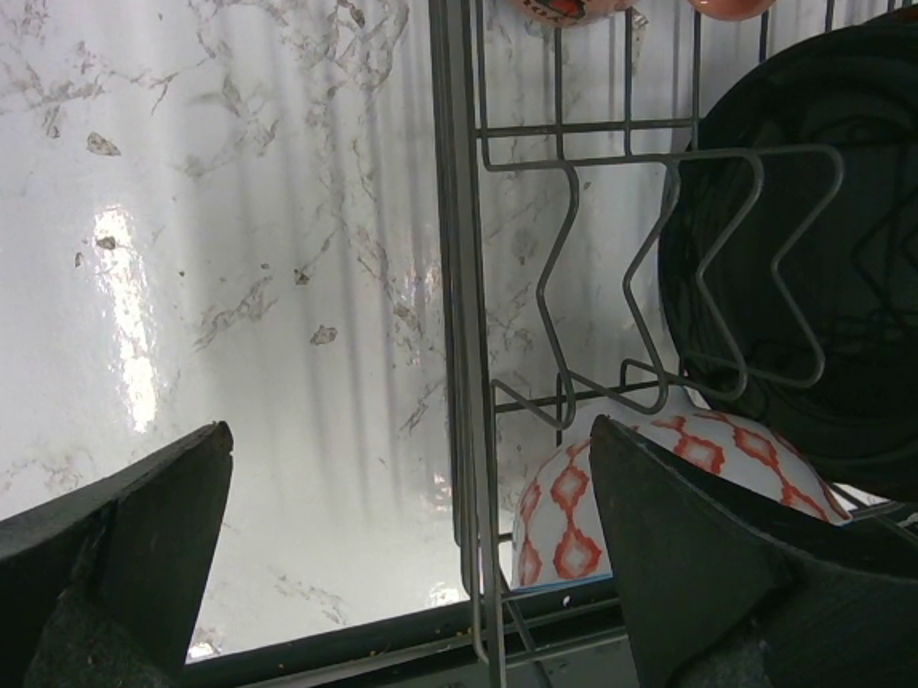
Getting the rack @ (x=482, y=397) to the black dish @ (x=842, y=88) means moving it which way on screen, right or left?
Right.

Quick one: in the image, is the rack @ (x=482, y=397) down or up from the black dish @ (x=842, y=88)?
Down.

